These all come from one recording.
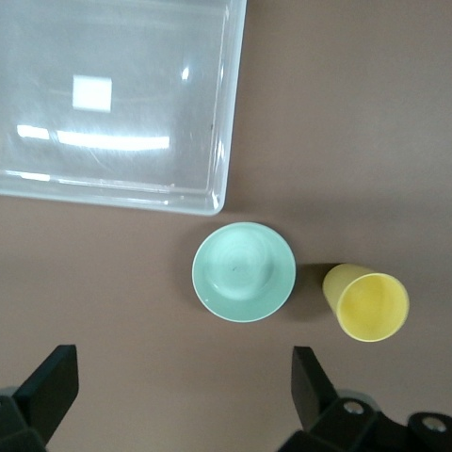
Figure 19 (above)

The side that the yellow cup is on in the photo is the right.
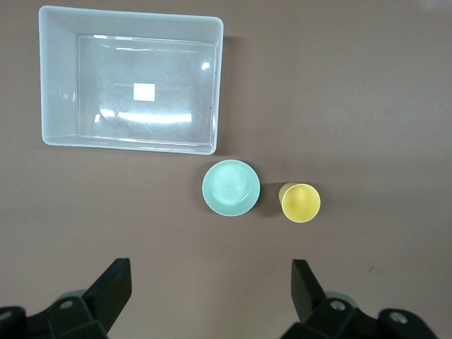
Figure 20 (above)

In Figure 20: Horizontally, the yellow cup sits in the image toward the right.
